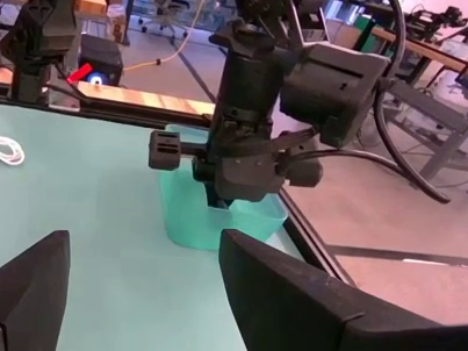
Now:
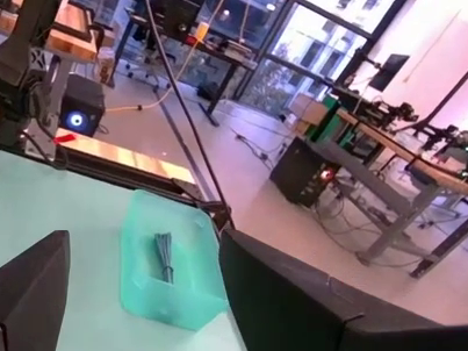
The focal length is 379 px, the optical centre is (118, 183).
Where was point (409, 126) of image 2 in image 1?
[457, 32]
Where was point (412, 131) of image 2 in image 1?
[461, 38]
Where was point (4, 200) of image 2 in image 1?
[36, 154]
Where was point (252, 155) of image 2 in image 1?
hidden
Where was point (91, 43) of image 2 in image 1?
out of view
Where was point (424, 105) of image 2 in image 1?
out of view
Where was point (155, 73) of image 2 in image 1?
[169, 24]
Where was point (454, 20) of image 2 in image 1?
out of view
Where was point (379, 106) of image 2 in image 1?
[420, 16]
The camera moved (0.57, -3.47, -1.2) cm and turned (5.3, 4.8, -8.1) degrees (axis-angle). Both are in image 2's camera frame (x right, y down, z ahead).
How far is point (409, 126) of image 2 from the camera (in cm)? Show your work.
Same point in image 1: (457, 32)
Lens distortion: too large to triangulate
Estimated depth ≈ 329.4 cm
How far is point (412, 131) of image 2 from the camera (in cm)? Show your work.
Same point in image 1: (461, 38)
Lens distortion: too large to triangulate
Estimated depth ≈ 330.7 cm
